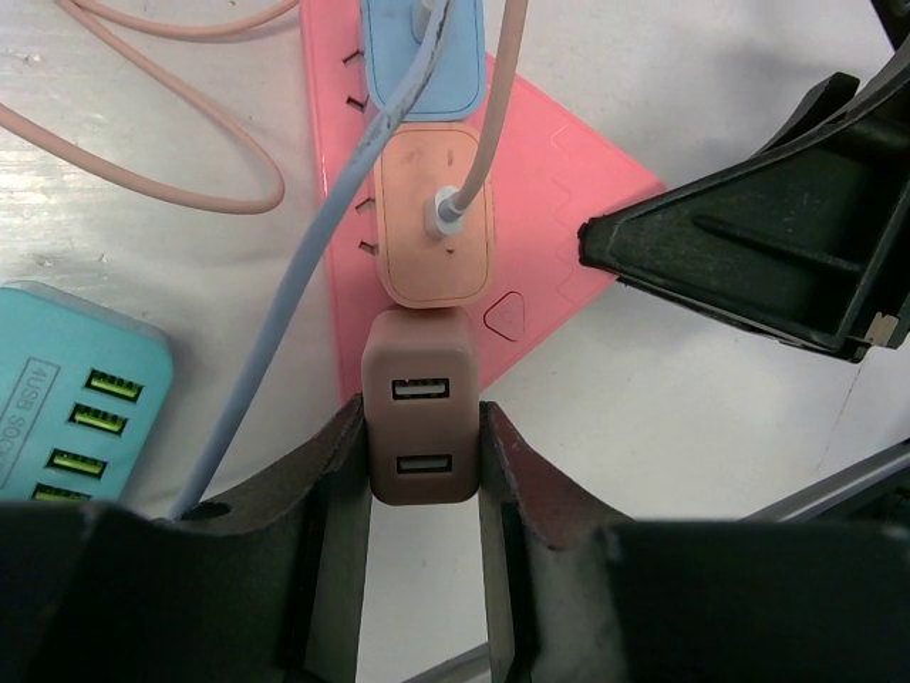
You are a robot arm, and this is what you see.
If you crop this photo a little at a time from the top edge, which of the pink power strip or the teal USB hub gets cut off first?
the pink power strip

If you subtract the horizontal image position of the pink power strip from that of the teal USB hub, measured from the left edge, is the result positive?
no

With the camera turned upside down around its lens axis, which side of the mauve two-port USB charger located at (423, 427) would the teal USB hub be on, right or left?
right

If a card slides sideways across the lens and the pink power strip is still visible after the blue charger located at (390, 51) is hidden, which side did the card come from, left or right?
left

